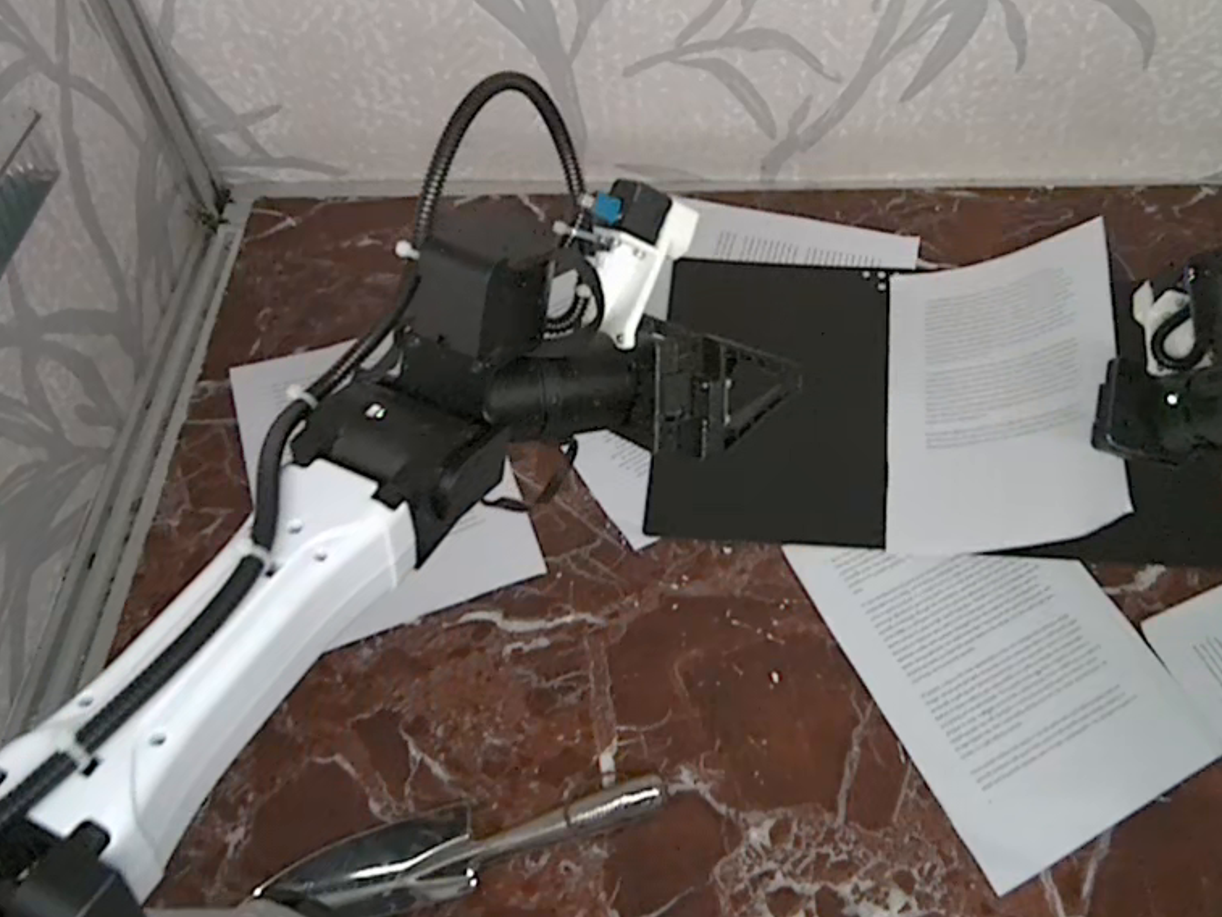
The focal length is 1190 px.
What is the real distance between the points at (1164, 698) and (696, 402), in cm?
50.4
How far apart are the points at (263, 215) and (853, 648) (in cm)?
74.2
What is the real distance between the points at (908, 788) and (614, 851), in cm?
21.4
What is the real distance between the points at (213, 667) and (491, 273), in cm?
20.9
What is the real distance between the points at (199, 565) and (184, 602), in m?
0.540
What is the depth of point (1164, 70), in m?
1.181
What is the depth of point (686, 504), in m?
1.003
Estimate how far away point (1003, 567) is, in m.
0.969
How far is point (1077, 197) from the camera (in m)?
1.225
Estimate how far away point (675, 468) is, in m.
1.024
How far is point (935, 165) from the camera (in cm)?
126.2
